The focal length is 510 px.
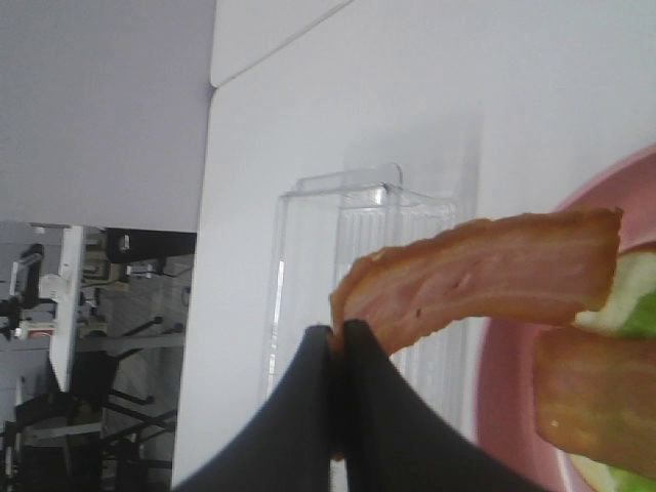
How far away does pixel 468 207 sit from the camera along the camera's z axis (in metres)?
0.277

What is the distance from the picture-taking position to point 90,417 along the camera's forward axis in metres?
3.048

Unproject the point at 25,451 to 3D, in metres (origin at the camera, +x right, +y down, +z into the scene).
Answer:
(-1.411, 1.045, 2.408)

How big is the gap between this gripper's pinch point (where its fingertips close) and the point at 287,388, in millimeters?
33

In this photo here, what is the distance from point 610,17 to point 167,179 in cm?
54.6

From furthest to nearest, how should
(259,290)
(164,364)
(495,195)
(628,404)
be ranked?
(164,364)
(259,290)
(495,195)
(628,404)

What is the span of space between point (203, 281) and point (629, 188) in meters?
0.530

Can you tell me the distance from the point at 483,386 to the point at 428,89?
177 mm

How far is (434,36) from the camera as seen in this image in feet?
1.017

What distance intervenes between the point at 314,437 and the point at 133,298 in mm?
4762

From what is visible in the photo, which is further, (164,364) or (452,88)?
(164,364)

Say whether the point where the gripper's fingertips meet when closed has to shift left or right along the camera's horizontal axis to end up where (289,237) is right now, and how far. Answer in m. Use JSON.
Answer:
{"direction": "left", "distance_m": 0.030}

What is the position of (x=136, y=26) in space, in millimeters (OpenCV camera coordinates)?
(-234, -246, 632)

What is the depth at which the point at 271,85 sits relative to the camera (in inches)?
20.17

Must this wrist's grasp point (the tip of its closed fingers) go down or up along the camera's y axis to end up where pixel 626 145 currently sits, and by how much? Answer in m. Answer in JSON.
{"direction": "up", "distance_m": 0.065}

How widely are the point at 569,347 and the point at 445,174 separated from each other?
0.127m

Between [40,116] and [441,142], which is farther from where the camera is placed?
[40,116]

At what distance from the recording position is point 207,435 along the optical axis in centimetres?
58.3

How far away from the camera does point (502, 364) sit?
22.4cm

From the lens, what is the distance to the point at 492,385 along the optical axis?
0.732 feet

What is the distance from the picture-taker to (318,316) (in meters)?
0.396

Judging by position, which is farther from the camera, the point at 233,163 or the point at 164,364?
the point at 164,364

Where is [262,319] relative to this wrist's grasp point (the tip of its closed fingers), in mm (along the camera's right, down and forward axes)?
(-62, 56, 367)

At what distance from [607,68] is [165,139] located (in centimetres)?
54.6

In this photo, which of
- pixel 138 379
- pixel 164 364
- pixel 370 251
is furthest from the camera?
pixel 138 379

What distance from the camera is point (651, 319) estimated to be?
0.171 m

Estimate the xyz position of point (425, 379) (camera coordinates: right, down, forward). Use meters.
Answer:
(0.056, 0.087, 0.293)
